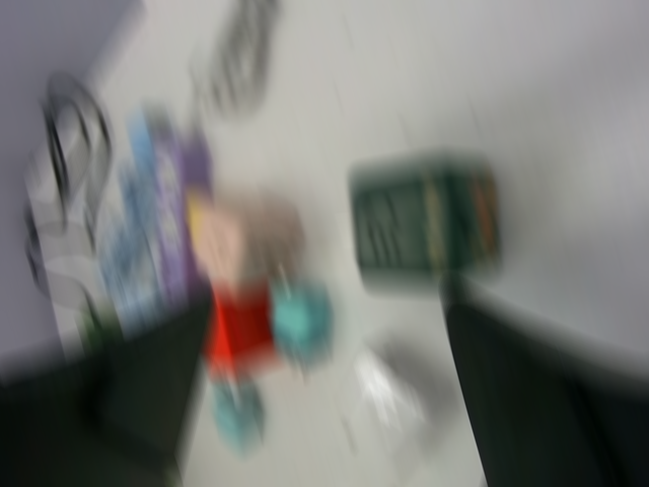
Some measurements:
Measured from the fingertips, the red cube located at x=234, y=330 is 16.5 centimeters away.
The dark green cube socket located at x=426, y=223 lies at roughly 17.7 centimeters from the camera.
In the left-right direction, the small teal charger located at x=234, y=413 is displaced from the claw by 8.4 centimeters left.
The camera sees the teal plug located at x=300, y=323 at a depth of 28.4 centimeters.
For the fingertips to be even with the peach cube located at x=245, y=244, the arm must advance 9.4 centimeters.
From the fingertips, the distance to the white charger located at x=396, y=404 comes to 12.1 centimeters.
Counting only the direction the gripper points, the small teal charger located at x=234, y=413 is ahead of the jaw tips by 3.0 centimeters.
